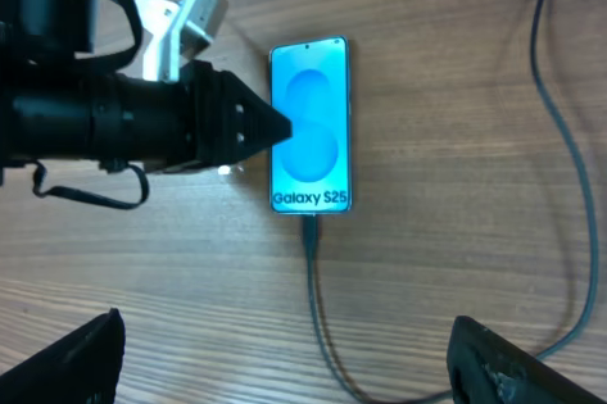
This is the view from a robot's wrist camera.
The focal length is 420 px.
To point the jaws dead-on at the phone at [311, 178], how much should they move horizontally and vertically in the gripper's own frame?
right 1.9 cm; down 7.0 cm
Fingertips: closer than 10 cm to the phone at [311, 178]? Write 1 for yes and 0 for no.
0
